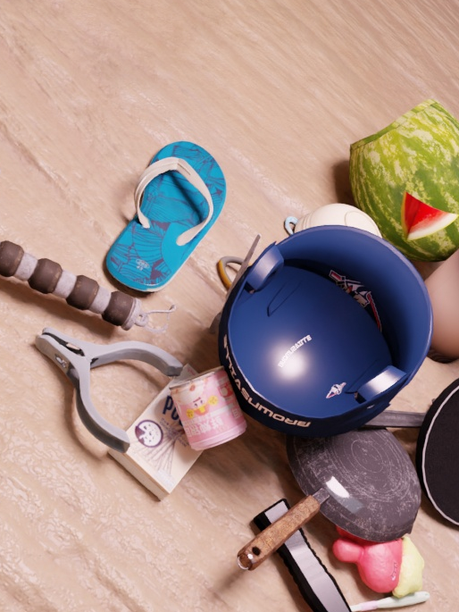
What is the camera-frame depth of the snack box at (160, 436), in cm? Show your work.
Edges: (168, 386), (108, 454)
Real size parallel to the image plane ≈ 10.3 cm
Size in pixels = √((168 − 108)² + (454 − 386)²) = 91 px
Focal length ≈ 820 px
Distance from the camera = focal length × real size / size in pixels = 820 × 10.3 / 91 = 92.8 cm
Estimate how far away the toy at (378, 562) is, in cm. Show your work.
Edges: (333, 554), (424, 565)
Real size parallel to the image plane ≈ 11.3 cm
Size in pixels = √((424 − 333)² + (565 − 554)²) = 92 px
Distance from the camera = focal length × real size / size in pixels = 820 × 11.3 / 92 = 100.7 cm
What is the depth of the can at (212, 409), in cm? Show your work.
Edges: (197, 375), (223, 444)
Real size parallel to the image plane ≈ 8.2 cm
Size in pixels = √((223 − 197)² + (444 − 375)²) = 74 px
Distance from the camera = focal length × real size / size in pixels = 820 × 8.2 / 74 = 90.9 cm
